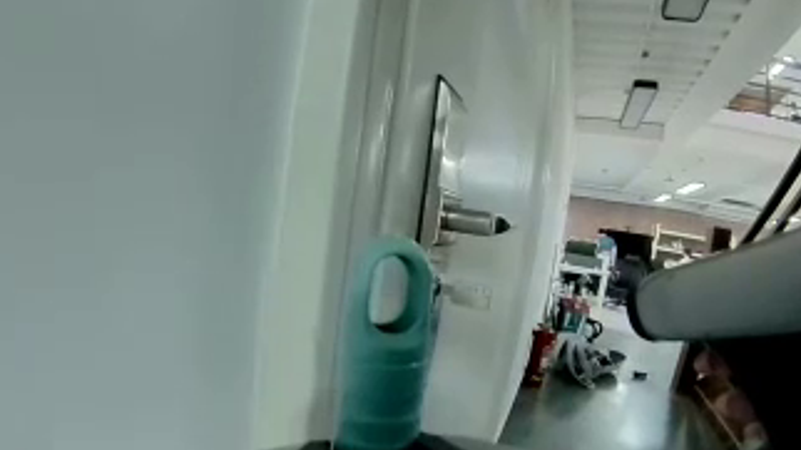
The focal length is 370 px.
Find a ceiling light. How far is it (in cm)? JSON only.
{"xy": [640, 95], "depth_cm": 249.6}
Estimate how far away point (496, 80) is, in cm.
50.2
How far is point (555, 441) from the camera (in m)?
1.867
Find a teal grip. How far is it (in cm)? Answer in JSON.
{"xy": [386, 356], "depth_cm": 9.7}
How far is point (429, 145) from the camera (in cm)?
32.6
